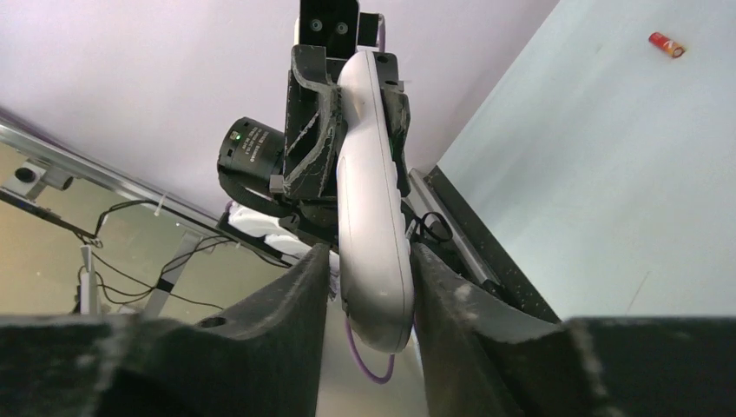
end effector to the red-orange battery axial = 255 mm
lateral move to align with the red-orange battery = 274 mm to the right
